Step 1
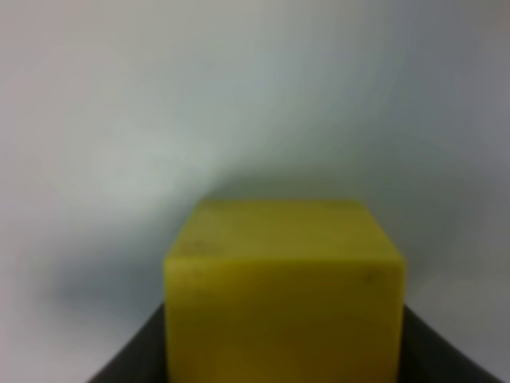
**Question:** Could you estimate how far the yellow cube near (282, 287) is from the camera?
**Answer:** 8.6 cm

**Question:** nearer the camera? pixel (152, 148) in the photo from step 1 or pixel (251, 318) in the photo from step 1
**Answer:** pixel (251, 318) in the photo from step 1

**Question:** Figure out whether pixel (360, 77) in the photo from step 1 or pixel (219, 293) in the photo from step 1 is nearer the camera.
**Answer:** pixel (219, 293) in the photo from step 1

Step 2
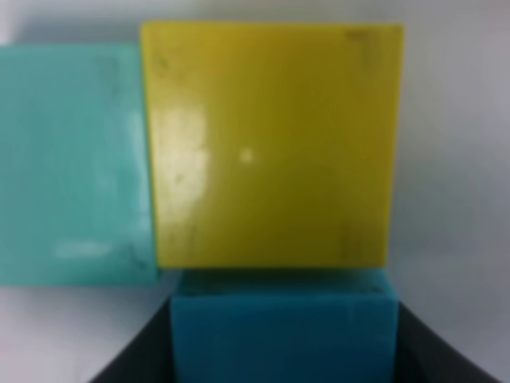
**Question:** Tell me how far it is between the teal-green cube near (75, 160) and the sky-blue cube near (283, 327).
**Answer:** 4.8 cm

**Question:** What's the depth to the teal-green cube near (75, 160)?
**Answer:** 8.3 cm

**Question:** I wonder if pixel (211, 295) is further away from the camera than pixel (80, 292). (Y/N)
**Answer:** N

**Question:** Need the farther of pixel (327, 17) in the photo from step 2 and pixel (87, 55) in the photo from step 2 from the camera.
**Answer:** pixel (327, 17) in the photo from step 2

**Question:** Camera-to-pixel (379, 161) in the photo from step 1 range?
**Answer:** 11.7 cm

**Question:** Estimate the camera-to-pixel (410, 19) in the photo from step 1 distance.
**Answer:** 11.0 cm

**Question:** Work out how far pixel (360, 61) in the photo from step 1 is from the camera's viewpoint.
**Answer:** 11.2 cm

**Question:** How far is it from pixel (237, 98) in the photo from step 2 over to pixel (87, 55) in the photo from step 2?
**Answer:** 2.5 cm

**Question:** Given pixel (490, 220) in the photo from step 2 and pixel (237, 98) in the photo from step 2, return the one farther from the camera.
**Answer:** pixel (490, 220) in the photo from step 2

